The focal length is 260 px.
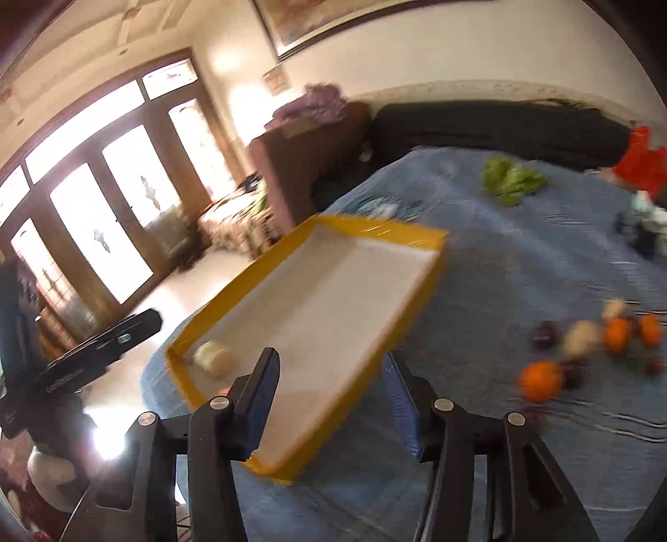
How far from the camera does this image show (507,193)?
1.174ft

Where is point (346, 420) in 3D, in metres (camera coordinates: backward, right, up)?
(-0.196, 0.014, -0.112)

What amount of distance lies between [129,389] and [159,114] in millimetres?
2901

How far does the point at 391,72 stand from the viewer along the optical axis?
1.268m

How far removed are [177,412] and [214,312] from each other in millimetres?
144

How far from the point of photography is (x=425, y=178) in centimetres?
48.5

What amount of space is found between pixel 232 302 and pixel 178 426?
0.294 m

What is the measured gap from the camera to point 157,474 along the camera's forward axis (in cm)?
4.2

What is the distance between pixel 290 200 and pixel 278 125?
450mm

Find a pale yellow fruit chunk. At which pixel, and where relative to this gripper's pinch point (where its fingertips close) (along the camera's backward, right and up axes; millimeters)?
[215, 357], offset (-122, -125, -39)

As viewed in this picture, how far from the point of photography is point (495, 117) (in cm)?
92.8

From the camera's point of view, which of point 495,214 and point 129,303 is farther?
point 129,303

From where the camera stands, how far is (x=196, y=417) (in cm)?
6.3

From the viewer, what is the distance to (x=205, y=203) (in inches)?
110.37

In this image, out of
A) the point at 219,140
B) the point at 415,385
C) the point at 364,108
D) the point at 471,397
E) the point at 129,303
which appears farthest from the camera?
the point at 219,140

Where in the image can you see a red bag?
[638, 158]

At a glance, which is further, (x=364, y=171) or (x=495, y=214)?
(x=364, y=171)

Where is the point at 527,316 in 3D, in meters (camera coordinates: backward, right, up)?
(-0.201, 0.201, -0.029)

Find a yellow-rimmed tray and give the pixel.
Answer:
(234,300)

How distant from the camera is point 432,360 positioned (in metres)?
0.212
